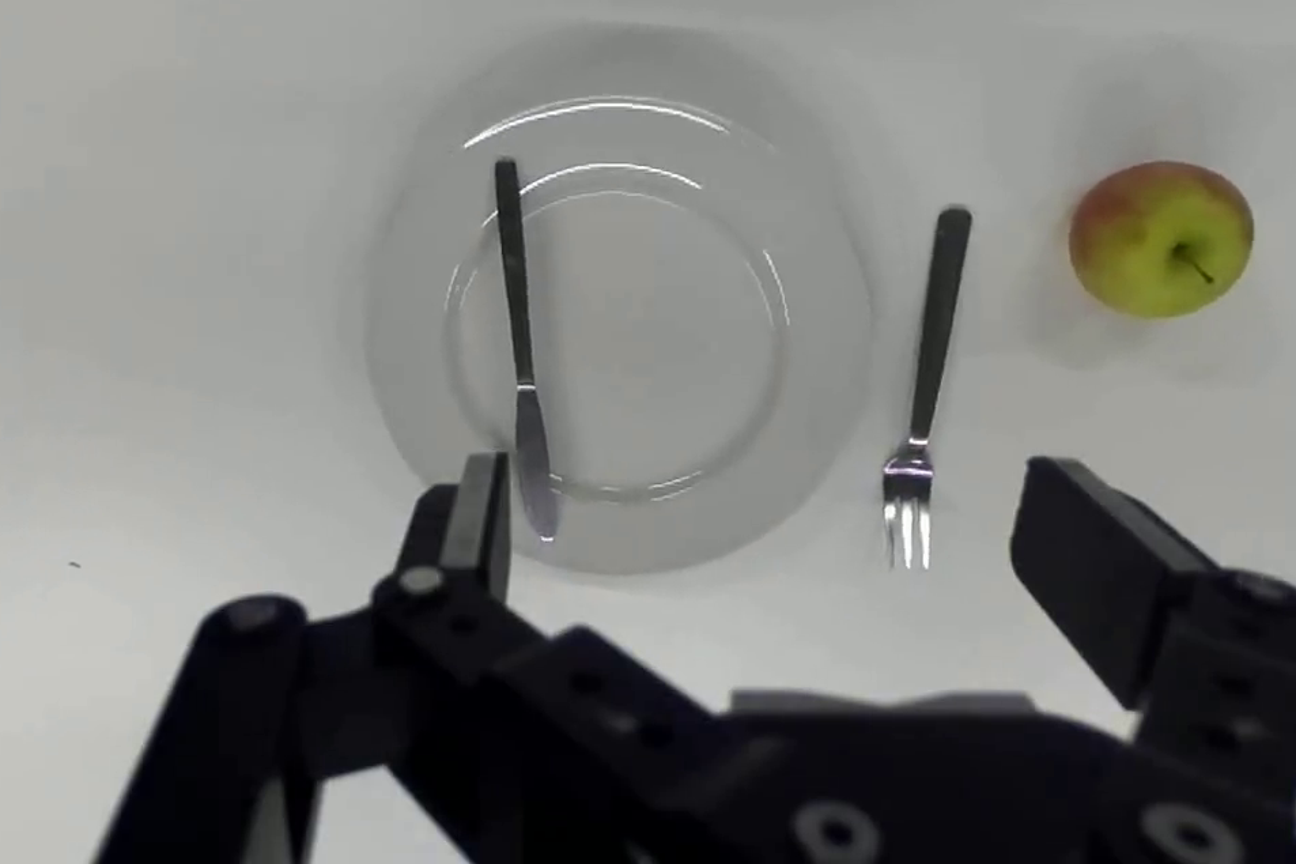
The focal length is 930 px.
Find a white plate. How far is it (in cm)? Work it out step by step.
Location: (701, 304)
Edge pixels: (619, 27), (619, 573)
Span in pixels = 573 − 27 = 546 px
True span ≈ 28.2 cm
Depth = focal length × true span / span in pixels = 930 × 28.2 / 546 = 48.0 cm
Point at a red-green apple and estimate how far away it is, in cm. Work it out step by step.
Location: (1160, 242)
Edge pixels: (1161, 162), (1161, 317)
Span in pixels = 317 − 162 = 155 px
True span ≈ 6.5 cm
Depth = focal length × true span / span in pixels = 930 × 6.5 / 155 = 39.0 cm
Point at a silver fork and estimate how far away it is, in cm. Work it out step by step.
Location: (906, 478)
Edge pixels: (901, 551), (943, 212)
Span in pixels = √((943 − 901)² + (551 − 212)²) = 342 px
True span ≈ 18.3 cm
Depth = focal length × true span / span in pixels = 930 × 18.3 / 342 = 49.8 cm
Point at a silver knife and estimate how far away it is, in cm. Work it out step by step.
Location: (531, 426)
Edge pixels: (498, 160), (543, 537)
Span in pixels = √((543 − 498)² + (537 − 160)²) = 380 px
True span ≈ 20.2 cm
Depth = focal length × true span / span in pixels = 930 × 20.2 / 380 = 49.4 cm
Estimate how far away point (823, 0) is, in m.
0.425
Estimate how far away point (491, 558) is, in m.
0.125
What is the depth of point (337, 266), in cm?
49.2
